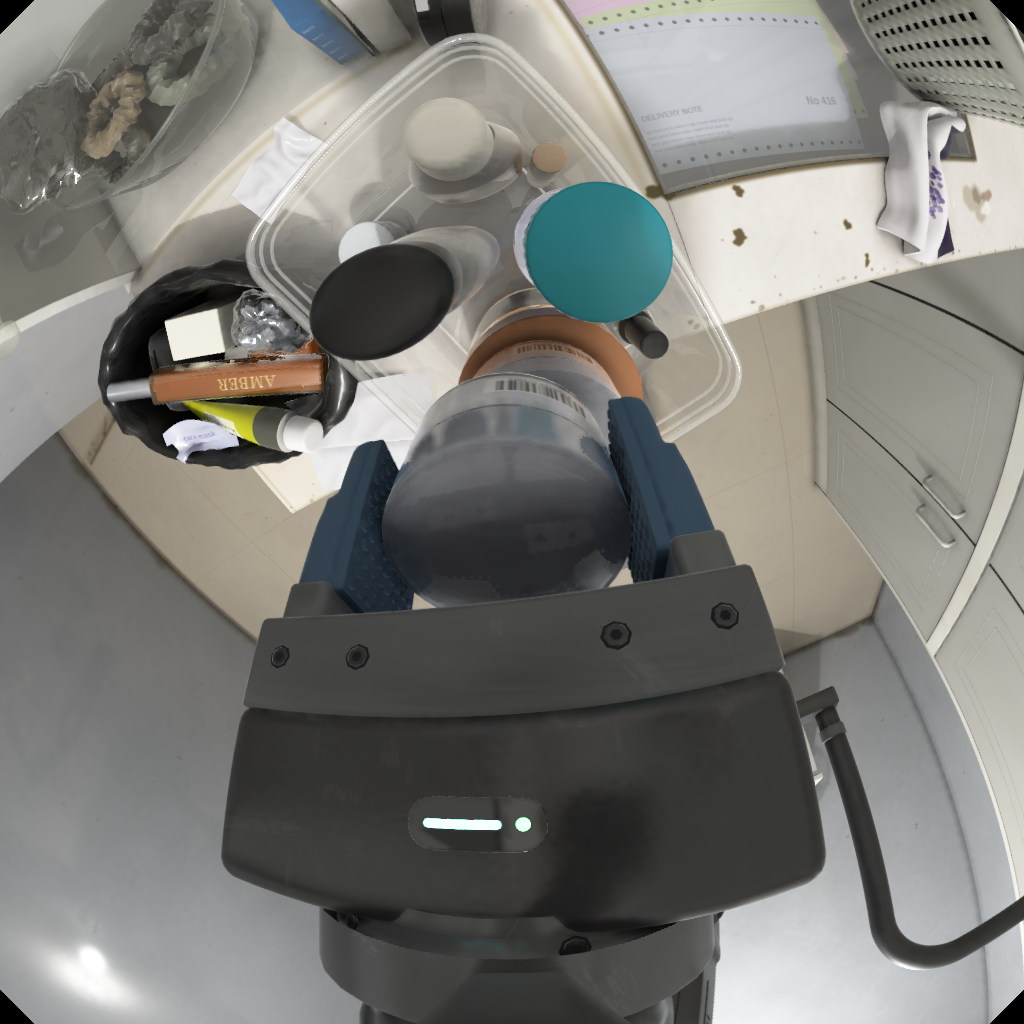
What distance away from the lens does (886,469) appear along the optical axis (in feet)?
2.48

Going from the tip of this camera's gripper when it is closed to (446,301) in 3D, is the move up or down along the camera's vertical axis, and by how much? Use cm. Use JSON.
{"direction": "up", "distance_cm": 4.3}

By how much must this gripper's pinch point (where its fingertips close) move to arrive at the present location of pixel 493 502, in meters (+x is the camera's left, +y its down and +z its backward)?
(0.002, 0.013, 0.036)

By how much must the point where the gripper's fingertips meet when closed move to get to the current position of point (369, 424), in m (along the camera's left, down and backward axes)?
(0.108, -0.053, -0.179)

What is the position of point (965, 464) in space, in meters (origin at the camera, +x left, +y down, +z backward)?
(-0.847, -0.089, -0.455)

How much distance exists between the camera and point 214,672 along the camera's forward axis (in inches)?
61.94

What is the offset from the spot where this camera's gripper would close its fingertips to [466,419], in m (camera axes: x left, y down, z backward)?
(0.009, -0.007, 0.032)

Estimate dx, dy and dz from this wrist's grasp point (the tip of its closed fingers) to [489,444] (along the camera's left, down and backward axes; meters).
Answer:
(0.002, 0.000, 0.041)

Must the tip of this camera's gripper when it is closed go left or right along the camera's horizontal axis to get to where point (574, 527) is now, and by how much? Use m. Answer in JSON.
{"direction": "right", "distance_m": 0.017}

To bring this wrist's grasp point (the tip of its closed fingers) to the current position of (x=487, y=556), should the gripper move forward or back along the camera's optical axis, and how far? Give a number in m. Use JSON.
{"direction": "back", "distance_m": 0.026}

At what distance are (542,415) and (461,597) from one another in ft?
0.18

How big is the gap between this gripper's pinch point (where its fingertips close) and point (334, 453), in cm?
25.4

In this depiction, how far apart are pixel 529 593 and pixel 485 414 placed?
49mm

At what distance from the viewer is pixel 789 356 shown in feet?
3.19

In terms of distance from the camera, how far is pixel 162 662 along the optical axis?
4.360ft

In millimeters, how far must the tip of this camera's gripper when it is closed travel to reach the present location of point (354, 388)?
155

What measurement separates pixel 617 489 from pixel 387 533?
2.31 inches

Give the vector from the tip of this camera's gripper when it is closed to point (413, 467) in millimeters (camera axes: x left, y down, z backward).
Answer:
(20, 5, 37)

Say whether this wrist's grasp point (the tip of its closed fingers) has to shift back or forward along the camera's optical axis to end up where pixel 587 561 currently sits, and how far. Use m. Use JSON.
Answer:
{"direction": "back", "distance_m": 0.024}

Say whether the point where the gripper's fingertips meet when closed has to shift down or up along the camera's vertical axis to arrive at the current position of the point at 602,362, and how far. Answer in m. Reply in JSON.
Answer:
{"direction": "up", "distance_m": 0.056}
